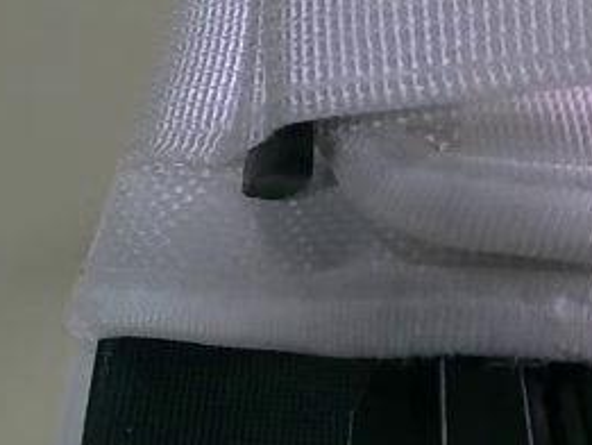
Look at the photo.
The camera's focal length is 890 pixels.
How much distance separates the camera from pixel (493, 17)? 0.062 m.
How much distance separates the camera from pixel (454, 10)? 0.063 m.
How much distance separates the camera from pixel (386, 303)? 0.076 m.
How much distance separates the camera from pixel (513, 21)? 0.061 m.
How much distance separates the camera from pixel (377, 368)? 0.079 m.
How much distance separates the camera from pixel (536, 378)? 0.069 m.
